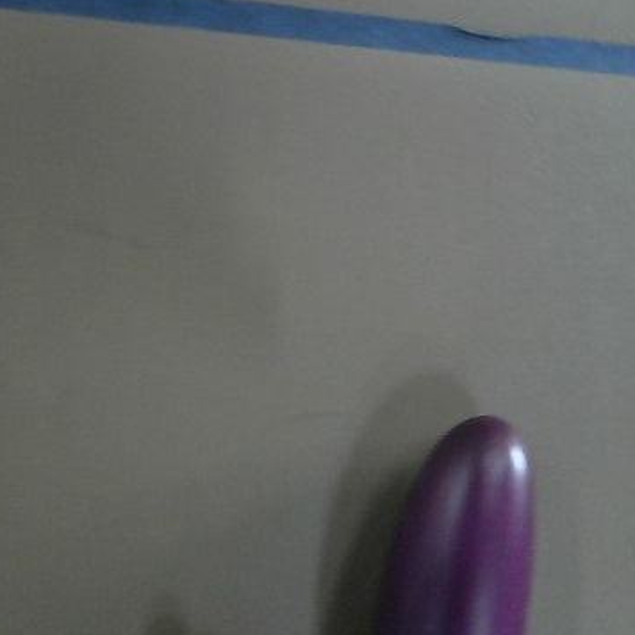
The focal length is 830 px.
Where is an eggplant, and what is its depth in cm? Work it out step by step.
Location: (461, 566)
Edges: (400, 525), (532, 538)
Apparent span = √((532 − 400)² + (538 − 525)²) = 133 px
Real span ≈ 3.7 cm
Distance from the camera = focal length × real span ÷ apparent span = 830 × 3.7 ÷ 133 = 23.1 cm
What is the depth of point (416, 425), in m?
0.250
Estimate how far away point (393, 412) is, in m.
0.248
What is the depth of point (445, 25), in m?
0.255
